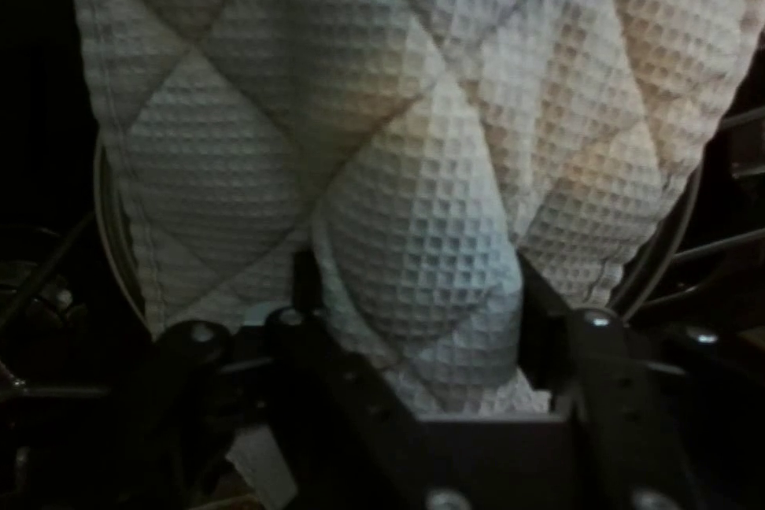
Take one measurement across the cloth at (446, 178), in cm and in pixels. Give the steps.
Physical span ≈ 15.8 cm
Endpoints: (116, 178), (686, 178)
Span in pixels = 686 - 116 = 570 px
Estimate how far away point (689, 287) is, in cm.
26.8
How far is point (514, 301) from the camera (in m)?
0.14
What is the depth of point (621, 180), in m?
0.15
